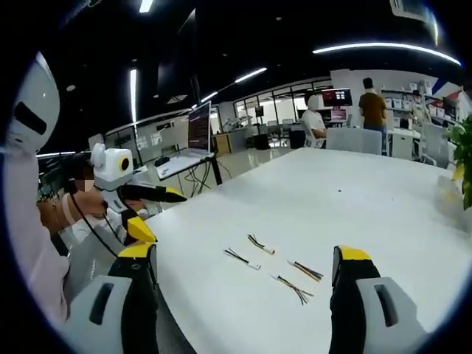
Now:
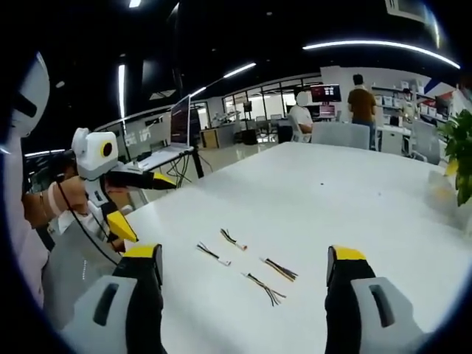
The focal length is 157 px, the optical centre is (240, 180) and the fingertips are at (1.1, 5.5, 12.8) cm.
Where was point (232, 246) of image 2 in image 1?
[260, 251]
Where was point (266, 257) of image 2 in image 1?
[294, 260]
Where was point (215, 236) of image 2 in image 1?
[243, 241]
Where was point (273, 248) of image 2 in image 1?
[298, 250]
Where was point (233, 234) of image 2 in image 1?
[260, 239]
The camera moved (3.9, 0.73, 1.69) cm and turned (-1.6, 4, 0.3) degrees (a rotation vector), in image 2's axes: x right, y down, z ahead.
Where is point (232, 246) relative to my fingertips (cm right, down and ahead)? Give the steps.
Same point in image 1: (260, 251)
Lens distortion: too large to triangulate
Depth by eye ≈ 31.2 cm
Right of the camera ≈ -1.6 cm
Down from the camera ≈ 14.1 cm
Offset = (right, down, depth) - fingertips = (-1.6, 14.1, 31.2) - (1.1, 5.5, 12.8) = (-2.7, 8.6, 18.4) cm
Between the fingers? no
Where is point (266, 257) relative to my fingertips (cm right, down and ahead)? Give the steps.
Same point in image 1: (294, 260)
Lens distortion: too large to triangulate
Depth by eye ≈ 27.0 cm
Right of the camera ≈ 4.9 cm
Down from the camera ≈ 14.8 cm
Offset = (right, down, depth) - fingertips = (4.9, 14.8, 27.0) - (1.1, 5.5, 12.8) = (3.8, 9.3, 14.2) cm
Between the fingers? no
